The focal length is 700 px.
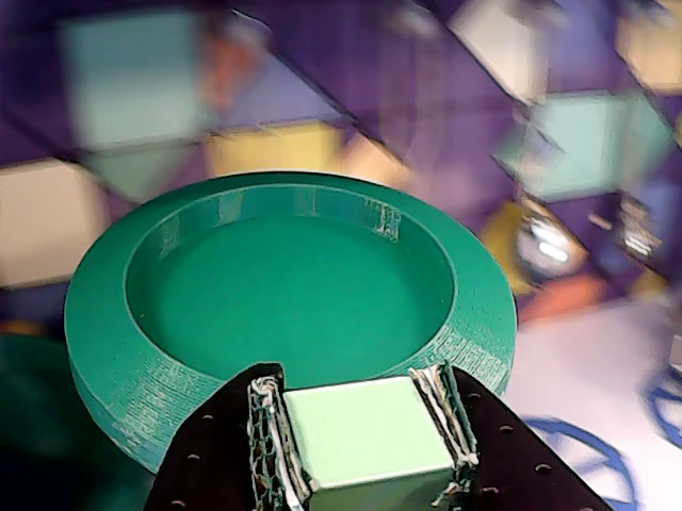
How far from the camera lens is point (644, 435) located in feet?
1.167

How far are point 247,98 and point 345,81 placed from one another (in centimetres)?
5.2

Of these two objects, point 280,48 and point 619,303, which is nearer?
point 280,48

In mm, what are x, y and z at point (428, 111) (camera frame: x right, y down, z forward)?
(35, -77, 380)

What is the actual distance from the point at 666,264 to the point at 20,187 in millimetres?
414

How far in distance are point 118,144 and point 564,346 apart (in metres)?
0.286

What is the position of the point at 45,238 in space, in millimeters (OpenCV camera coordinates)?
(-160, -7, 340)

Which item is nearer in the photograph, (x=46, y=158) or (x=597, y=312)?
(x=46, y=158)

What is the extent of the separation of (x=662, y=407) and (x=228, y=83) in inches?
11.40

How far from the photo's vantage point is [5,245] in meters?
0.334

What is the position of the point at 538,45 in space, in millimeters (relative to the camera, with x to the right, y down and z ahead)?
(96, -115, 381)

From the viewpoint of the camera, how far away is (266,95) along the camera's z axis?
352mm

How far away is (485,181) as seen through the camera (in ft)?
1.344

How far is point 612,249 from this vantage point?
0.461 m

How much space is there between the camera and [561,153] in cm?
41.6

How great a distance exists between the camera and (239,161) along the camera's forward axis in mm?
360

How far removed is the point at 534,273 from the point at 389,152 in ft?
0.396

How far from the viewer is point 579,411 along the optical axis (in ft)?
1.232

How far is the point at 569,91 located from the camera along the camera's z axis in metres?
0.399

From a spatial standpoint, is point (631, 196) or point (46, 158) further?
point (631, 196)

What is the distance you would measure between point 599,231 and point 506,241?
7.1 cm
